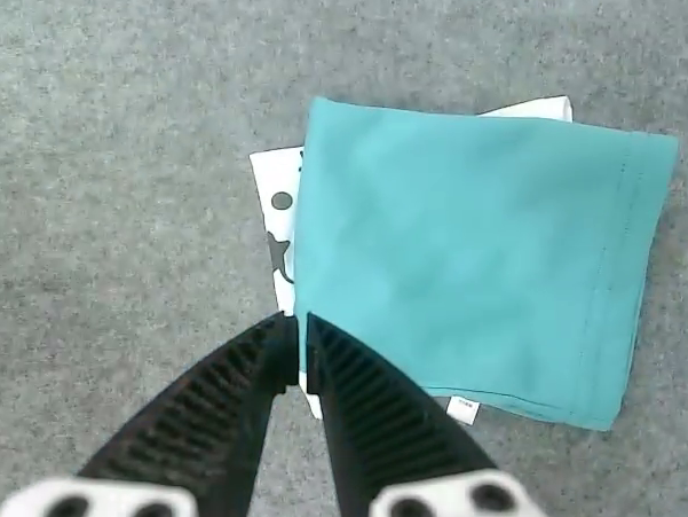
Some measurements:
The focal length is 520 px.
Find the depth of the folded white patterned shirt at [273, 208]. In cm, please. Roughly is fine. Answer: Close to 27 cm.
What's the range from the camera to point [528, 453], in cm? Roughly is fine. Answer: 29 cm or so.
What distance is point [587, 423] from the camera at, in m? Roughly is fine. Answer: It's about 0.24 m away.
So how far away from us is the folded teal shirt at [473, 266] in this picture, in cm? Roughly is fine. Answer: Around 26 cm.
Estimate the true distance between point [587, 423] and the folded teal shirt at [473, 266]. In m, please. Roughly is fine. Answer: Roughly 0.09 m.
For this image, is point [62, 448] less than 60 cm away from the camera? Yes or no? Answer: yes
